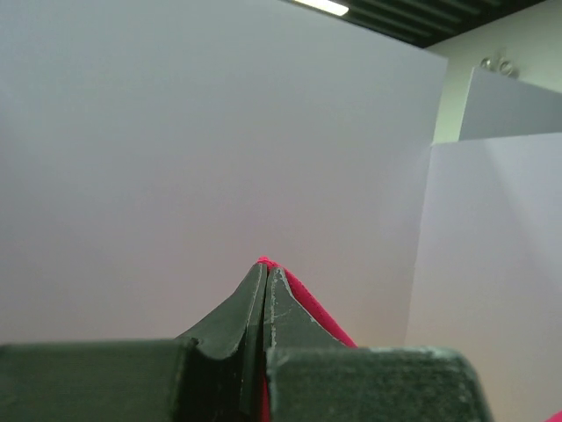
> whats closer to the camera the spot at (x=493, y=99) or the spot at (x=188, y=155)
the spot at (x=188, y=155)
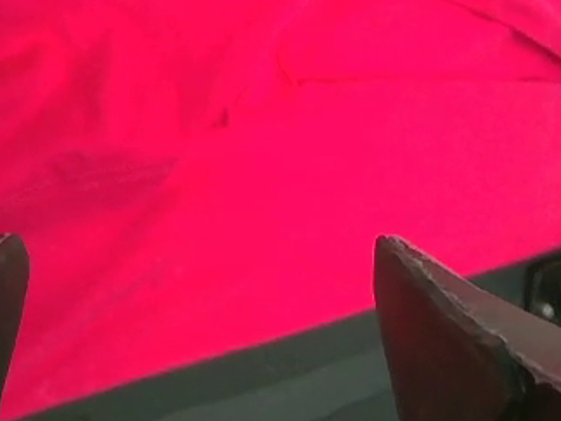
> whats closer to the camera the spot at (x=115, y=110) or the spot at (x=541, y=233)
the spot at (x=115, y=110)
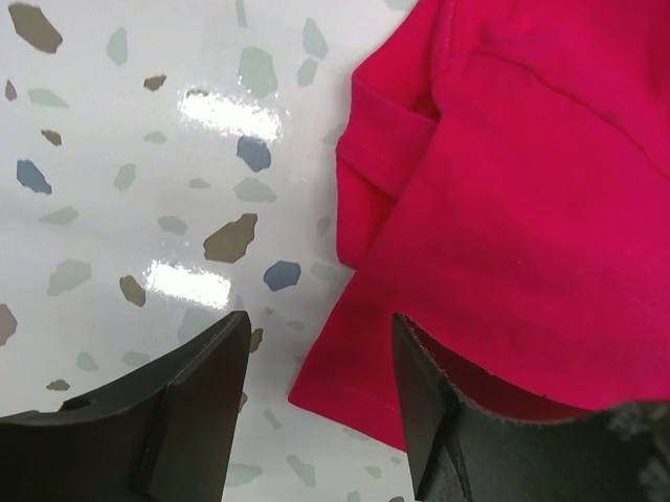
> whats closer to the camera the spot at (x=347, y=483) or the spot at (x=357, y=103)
the spot at (x=357, y=103)
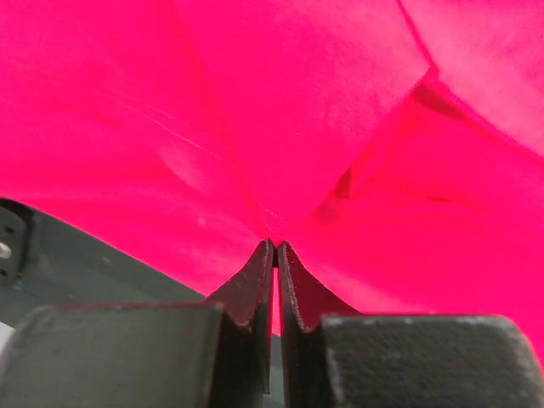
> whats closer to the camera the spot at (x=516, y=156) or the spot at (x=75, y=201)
the spot at (x=516, y=156)
